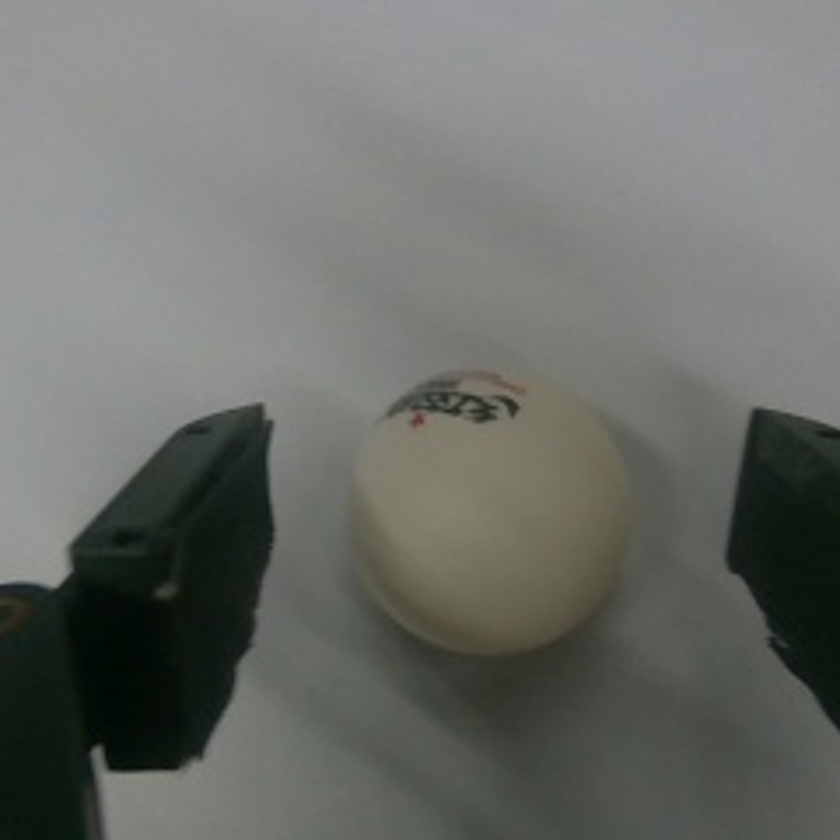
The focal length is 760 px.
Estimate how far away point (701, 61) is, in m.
0.16
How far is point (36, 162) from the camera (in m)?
0.15
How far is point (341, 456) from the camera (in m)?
0.13
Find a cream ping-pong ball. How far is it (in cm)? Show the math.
Position in the image: (491, 498)
Edge pixels: (351, 512), (631, 512)
Size in the image = 631 - 351 = 280 px
True size ≈ 3.7 cm
Distance = focal length × true size / size in the image = 760 × 3.7 / 280 = 10.0 cm
